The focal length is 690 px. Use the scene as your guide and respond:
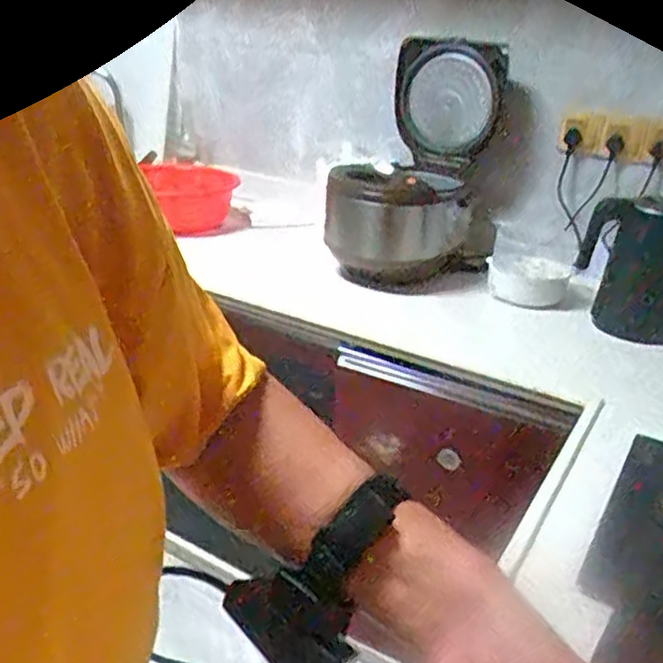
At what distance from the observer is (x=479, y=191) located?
5.062ft

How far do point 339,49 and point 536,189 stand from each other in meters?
0.576

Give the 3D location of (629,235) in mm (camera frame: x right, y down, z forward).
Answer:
(544, -175, 1250)

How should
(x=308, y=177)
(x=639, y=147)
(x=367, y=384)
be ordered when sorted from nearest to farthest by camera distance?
1. (x=367, y=384)
2. (x=639, y=147)
3. (x=308, y=177)

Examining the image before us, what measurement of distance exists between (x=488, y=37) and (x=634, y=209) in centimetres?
49.4

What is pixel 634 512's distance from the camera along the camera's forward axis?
38.83 inches

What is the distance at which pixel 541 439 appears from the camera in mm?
1101

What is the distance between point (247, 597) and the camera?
14.51 inches

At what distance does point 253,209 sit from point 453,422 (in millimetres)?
943

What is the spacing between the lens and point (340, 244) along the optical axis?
140.1 cm

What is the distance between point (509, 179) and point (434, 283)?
0.292m

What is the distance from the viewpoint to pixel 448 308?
161.8 centimetres

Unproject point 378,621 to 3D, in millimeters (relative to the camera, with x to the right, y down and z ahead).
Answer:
(23, 141, 333)

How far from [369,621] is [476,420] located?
87.9cm

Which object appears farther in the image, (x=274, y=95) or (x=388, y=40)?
(x=274, y=95)

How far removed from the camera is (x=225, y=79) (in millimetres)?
1861

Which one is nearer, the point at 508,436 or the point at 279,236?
the point at 508,436

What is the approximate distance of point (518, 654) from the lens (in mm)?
289

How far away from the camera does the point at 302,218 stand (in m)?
1.796

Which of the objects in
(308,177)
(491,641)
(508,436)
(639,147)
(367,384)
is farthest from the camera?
(308,177)

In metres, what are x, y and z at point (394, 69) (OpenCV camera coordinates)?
(0.145, -0.603, 1.577)

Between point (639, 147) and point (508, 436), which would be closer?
point (508, 436)

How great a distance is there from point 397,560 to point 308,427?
3.52 inches
